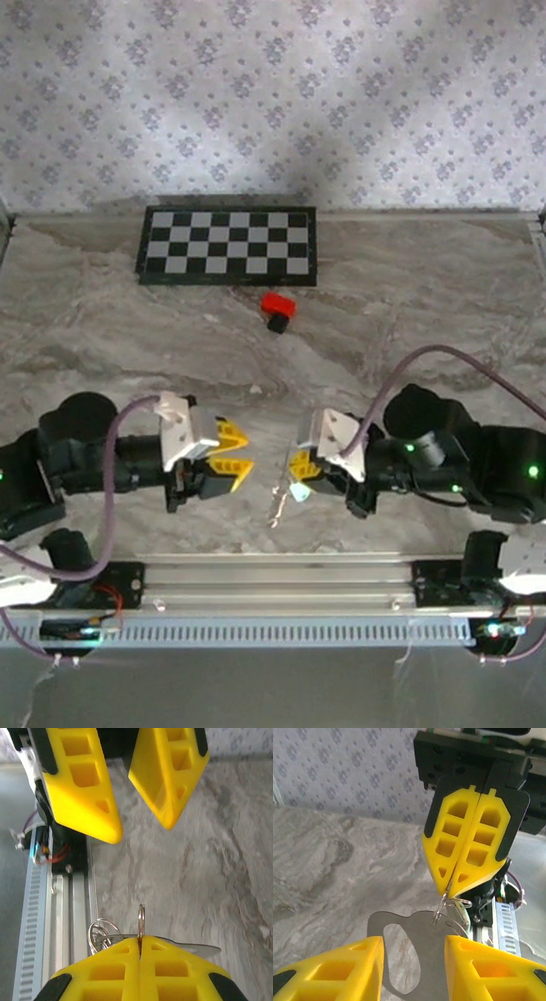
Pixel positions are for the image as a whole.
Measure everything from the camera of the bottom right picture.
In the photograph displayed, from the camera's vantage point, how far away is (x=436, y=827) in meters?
0.132

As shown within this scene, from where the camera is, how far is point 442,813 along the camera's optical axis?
0.131 m

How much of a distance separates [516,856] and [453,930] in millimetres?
566

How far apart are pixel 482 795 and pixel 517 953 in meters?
0.386

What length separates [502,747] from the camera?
0.134 meters

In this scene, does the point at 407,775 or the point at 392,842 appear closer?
the point at 392,842

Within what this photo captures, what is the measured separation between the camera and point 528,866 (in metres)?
0.595

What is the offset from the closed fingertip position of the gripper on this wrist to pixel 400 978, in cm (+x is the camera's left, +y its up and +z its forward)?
(1.7, -15.5, 27.9)

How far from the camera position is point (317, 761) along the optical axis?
2.456ft

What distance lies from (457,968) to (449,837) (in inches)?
3.10

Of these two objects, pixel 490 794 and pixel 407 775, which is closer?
pixel 490 794

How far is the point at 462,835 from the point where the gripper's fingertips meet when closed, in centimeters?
7.0

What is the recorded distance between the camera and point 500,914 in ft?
1.571

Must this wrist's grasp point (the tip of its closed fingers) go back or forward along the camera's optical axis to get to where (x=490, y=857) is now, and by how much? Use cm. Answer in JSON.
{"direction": "forward", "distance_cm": 3.3}

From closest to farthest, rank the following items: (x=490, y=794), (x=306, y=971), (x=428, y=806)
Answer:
(x=306, y=971)
(x=490, y=794)
(x=428, y=806)

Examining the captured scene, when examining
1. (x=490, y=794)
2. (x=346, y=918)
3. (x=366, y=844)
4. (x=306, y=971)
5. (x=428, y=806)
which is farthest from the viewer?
(x=428, y=806)

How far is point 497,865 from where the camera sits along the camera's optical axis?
0.125m

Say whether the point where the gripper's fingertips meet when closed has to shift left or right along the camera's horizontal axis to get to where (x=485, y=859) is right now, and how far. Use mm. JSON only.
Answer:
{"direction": "right", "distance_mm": 41}

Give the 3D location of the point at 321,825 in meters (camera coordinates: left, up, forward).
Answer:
(0.279, 0.124, 0.709)

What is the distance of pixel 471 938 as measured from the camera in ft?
1.417

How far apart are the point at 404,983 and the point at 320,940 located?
17.4cm

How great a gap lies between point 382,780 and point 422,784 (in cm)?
13.3

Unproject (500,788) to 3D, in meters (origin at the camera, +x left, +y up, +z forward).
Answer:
(-0.051, 0.042, 0.123)

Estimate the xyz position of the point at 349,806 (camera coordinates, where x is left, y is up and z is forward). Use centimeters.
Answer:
(22.4, 21.8, 83.4)

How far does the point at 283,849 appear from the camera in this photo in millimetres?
614
